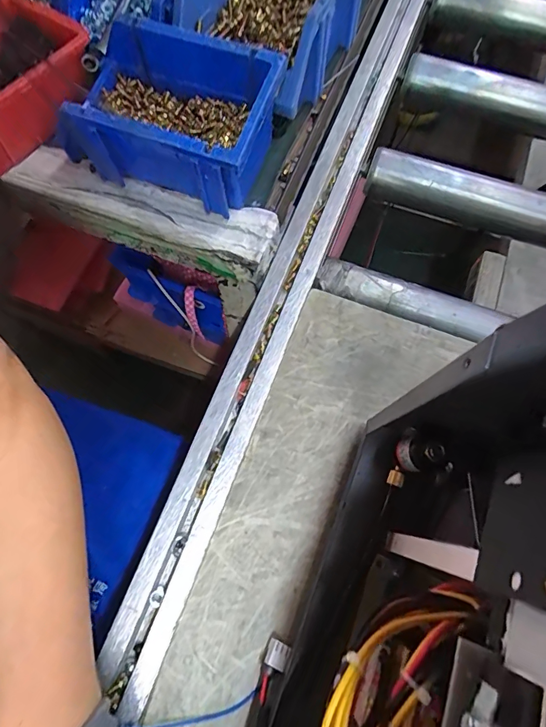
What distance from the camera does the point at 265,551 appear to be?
285mm

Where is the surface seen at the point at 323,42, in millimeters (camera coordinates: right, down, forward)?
(43, -276, 356)

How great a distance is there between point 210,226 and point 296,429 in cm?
18.1

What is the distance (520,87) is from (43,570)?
634 mm

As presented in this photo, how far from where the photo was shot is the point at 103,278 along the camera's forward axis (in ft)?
2.252

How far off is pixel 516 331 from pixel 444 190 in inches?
13.72

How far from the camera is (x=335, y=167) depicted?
422 mm

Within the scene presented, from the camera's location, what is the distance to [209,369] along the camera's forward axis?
68.6cm

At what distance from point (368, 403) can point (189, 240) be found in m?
0.194

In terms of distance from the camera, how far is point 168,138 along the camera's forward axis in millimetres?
293

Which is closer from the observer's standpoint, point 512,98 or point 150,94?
point 150,94

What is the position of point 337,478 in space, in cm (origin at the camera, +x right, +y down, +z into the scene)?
(4.7, 8.4, 30.3)

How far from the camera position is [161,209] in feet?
1.147

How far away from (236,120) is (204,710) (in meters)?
0.421

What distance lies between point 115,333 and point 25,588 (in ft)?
1.768

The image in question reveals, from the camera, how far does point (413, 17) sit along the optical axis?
499 mm

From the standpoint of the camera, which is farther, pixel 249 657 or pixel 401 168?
pixel 401 168

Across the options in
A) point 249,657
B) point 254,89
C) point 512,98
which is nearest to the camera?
point 249,657

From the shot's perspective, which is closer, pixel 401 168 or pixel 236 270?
pixel 236 270

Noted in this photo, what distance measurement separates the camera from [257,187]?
35.2 cm

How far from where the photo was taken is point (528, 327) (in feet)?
0.423

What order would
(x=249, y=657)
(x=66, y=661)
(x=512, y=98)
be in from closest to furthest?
(x=66, y=661) < (x=249, y=657) < (x=512, y=98)

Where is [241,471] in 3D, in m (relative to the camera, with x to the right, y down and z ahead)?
(-0.023, 0.079, 0.304)
